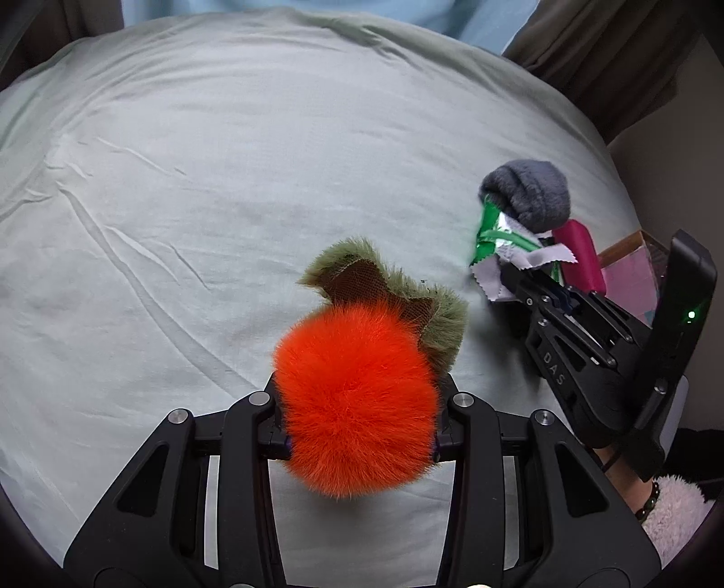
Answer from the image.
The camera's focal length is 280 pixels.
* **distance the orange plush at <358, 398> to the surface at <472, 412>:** 1.4 inches
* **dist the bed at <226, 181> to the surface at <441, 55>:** 18.8 inches
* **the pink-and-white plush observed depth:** no pink-and-white plush in view
